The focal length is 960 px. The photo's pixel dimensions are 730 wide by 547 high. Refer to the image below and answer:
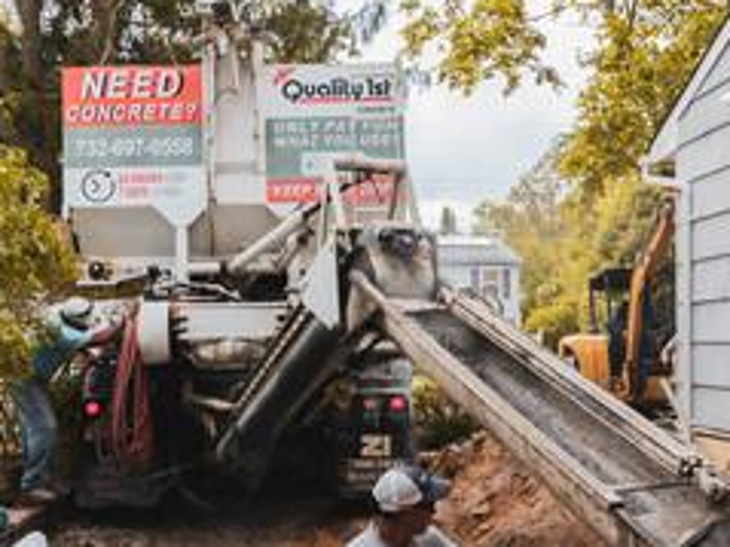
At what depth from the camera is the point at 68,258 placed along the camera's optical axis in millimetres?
6727

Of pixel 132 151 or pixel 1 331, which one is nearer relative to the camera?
pixel 1 331

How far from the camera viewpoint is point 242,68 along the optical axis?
8967 millimetres

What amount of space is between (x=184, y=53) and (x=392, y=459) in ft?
40.9

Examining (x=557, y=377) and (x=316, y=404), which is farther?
(x=316, y=404)

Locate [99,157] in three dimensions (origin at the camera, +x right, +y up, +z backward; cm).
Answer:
(-243, 104, -887)

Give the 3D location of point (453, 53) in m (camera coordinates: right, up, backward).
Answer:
(1.55, 3.82, -17.25)

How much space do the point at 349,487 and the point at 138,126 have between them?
3.99m

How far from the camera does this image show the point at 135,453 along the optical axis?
710cm

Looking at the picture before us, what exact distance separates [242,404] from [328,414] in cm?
133

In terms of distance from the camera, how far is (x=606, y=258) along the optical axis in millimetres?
36637

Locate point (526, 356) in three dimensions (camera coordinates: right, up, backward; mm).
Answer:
(676, -352, -4002)

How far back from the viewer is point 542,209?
73.1 metres

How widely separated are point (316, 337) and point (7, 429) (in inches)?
150

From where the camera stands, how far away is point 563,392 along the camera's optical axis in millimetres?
3765

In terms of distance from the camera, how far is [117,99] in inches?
355

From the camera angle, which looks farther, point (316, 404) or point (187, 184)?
point (187, 184)

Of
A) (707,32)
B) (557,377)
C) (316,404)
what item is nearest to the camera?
(557,377)

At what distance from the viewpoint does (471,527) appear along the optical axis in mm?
7430

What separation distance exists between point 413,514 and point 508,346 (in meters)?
0.91

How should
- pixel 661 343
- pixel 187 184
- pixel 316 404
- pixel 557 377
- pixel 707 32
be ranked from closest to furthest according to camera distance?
pixel 557 377 < pixel 316 404 < pixel 187 184 < pixel 661 343 < pixel 707 32

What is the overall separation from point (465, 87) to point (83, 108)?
31.5 feet

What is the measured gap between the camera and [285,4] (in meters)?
17.9
